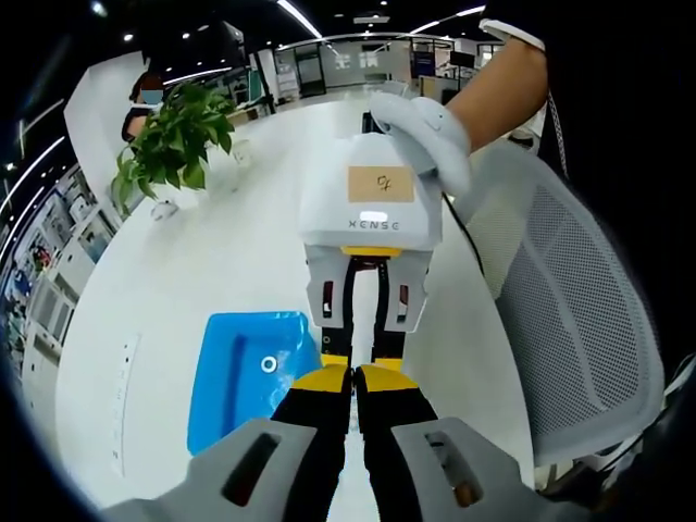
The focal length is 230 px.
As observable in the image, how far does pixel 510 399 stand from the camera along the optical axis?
169 millimetres

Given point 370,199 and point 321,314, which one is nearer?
point 370,199

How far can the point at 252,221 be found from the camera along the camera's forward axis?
1.389ft

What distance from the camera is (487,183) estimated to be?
312 mm

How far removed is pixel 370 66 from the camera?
3.974 meters

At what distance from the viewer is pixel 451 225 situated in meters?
0.352

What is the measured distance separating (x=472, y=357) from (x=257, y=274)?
0.312m

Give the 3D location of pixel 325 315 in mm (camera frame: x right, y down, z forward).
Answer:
(-20, 39, 162)

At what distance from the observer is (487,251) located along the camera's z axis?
33.0 cm

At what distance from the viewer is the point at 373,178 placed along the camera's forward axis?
0.086 meters

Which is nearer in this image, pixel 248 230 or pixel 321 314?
pixel 321 314

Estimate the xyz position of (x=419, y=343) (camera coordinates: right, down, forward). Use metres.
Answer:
(0.072, 0.090, 0.235)

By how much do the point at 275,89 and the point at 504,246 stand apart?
20.688 ft

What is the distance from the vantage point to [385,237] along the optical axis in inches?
3.47

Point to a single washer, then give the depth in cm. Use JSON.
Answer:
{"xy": [269, 363], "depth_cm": 23.1}

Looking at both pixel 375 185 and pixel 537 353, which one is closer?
pixel 375 185

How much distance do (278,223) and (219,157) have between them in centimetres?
71.8

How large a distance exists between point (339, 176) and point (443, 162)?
44 millimetres
